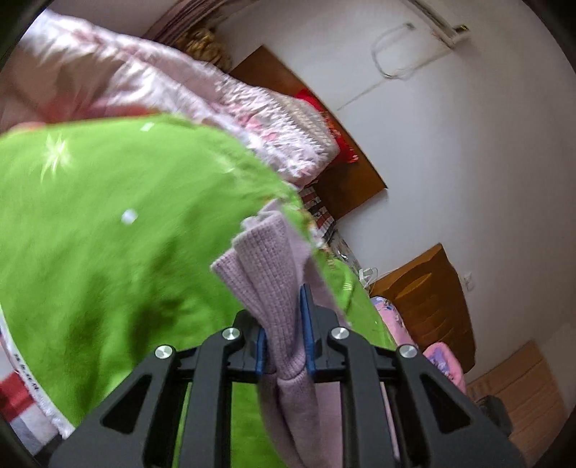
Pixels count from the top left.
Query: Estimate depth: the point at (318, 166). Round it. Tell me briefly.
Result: The point at (318, 166) sits 108 centimetres from the camera.
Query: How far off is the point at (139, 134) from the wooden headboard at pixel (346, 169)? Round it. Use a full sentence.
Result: The point at (139, 134) lies at a distance from the wooden headboard at pixel (346, 169) of about 147 centimetres.
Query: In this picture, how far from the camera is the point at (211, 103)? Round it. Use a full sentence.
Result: The point at (211, 103) appears at a camera distance of 80 centimetres.
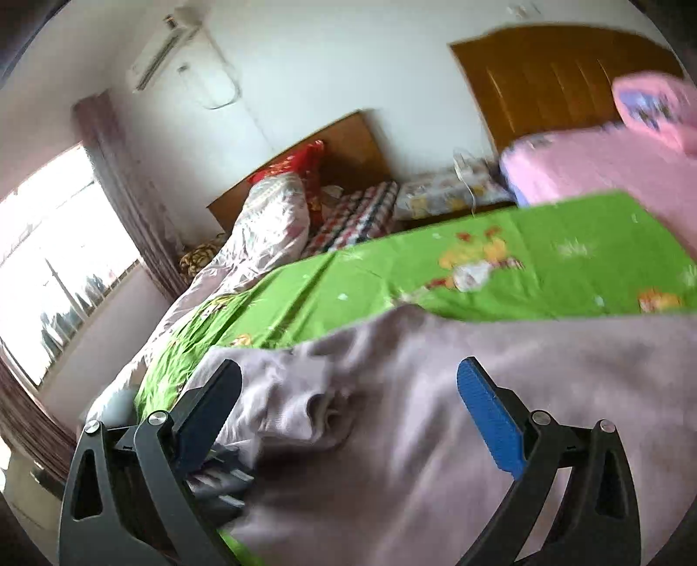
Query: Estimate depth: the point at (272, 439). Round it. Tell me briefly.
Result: The point at (272, 439) sits 19 centimetres from the camera.
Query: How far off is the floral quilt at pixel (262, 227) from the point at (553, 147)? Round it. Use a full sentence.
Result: The floral quilt at pixel (262, 227) lies at a distance from the point at (553, 147) of about 141 centimetres.
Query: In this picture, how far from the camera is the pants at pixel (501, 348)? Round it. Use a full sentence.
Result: The pants at pixel (501, 348) appear at a camera distance of 19 centimetres.
